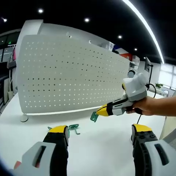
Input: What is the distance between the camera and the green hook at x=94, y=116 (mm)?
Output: 275 millimetres
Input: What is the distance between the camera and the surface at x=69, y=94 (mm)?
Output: 379 millimetres
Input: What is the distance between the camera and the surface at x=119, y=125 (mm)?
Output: 320 millimetres
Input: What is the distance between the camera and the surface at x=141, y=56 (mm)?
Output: 3951 millimetres
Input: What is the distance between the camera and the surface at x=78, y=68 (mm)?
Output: 365 millimetres
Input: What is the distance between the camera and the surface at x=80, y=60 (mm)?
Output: 356 millimetres
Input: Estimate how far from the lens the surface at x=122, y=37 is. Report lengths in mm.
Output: 2723 millimetres
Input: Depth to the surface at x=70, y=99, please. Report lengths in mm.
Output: 391 millimetres
